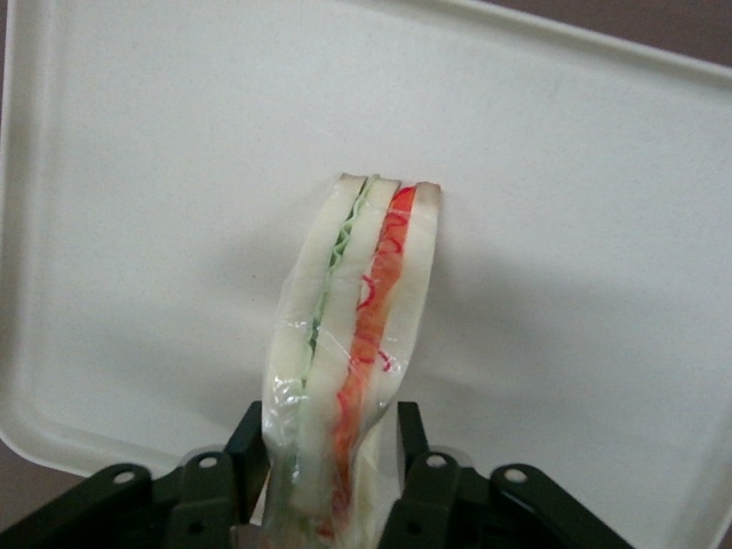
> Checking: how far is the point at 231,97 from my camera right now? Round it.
Its depth is about 0.20m.
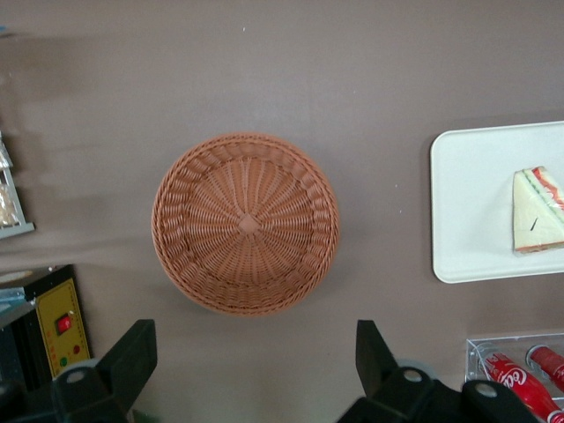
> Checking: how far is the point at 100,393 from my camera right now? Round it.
Its depth is about 0.10m.
